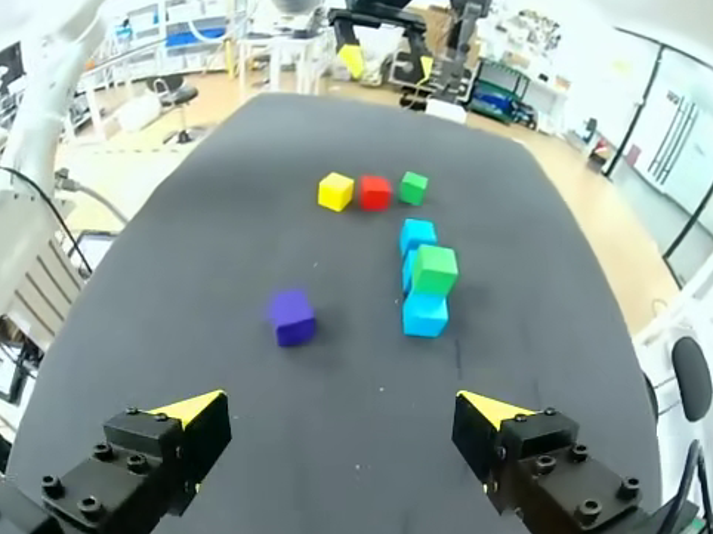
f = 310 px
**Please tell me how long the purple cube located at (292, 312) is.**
43 millimetres

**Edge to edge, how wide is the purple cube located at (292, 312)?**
31 millimetres

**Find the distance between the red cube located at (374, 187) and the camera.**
354 millimetres

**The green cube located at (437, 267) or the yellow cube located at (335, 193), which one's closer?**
The green cube

